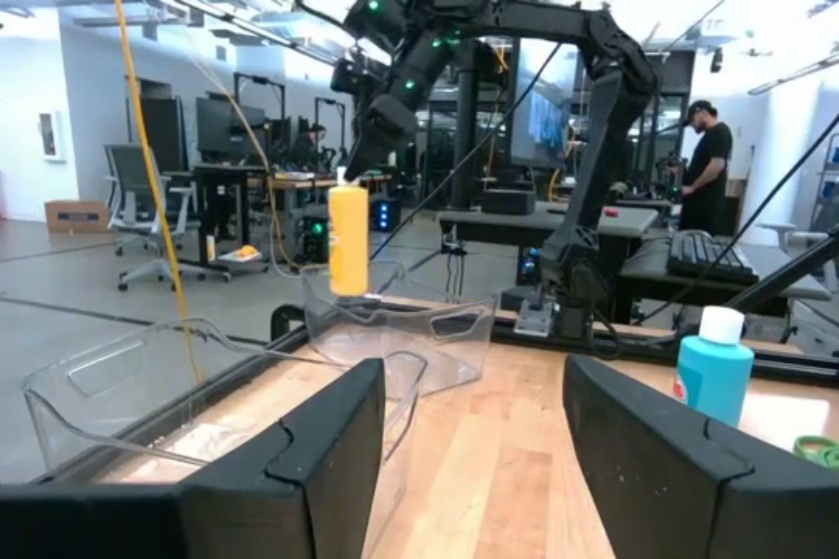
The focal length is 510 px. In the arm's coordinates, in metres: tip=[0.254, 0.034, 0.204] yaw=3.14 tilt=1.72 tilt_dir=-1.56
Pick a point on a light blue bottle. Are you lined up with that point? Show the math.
Light blue bottle: pixel (715, 357)
Where the gripper would land, going straight down: below the image
Error right in the image ≈ 0.209 m
Error up in the image ≈ 0.248 m
Image right, in the arm's axes = (cos(yaw), sin(yaw)) = (cos(3.14), sin(3.14)) = (-1.000, 0.002)
Image up, in the arm's axes = (-sin(yaw), cos(yaw)) = (-0.002, -1.000)
Move = error right × image right + error up × image up = 0.209 × (-1.000, 0.002) + 0.248 × (-0.002, -1.000) = (-0.209, -0.248) m
Goal = tip + move = (0.254, 0.034) + (-0.209, -0.248) = (0.045, -0.214) m
Distance to move = √((-0.209)² + (-0.248)²) = 0.324 m
Lined up (within 0.02 m)? 0.324 ≥ 0.02, so no
